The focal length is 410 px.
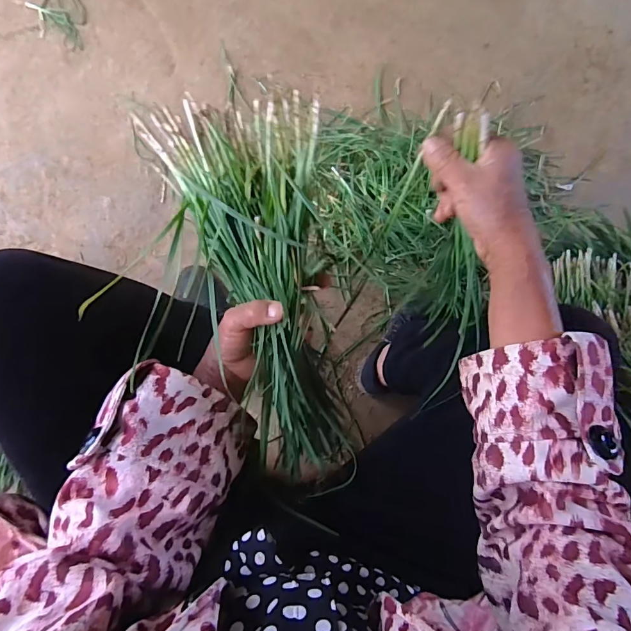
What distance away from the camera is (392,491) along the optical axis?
1.557 feet

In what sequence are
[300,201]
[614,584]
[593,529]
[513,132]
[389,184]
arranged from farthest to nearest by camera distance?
[513,132] > [389,184] > [300,201] > [593,529] > [614,584]

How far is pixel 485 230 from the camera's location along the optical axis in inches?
12.85

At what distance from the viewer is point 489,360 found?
1.104 feet

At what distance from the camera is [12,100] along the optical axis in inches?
33.52

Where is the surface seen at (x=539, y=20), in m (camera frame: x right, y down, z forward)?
(0.506, -0.650, 0.952)

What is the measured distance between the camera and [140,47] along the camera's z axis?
0.884 metres

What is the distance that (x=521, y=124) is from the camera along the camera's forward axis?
90.4cm

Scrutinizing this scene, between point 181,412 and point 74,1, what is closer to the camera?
point 181,412

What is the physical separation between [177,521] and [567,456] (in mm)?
320

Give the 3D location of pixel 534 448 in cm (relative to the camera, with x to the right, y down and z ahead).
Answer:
(16.9, 10.4, 29.5)

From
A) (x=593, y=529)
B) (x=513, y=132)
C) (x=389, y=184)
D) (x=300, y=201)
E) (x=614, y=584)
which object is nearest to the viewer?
(x=614, y=584)

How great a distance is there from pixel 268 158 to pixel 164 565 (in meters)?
0.343

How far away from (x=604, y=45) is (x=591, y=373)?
1.022 meters

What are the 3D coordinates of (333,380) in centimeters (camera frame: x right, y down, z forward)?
(3.8, 13.6, 81.2)

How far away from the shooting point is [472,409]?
1.142ft

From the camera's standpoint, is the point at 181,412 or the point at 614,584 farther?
the point at 181,412

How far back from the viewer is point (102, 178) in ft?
2.805

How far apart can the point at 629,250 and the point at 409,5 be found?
68.5 cm

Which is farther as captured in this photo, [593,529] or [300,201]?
[300,201]

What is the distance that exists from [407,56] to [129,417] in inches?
36.24

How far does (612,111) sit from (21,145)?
48.45 inches

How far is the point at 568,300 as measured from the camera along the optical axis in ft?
2.024
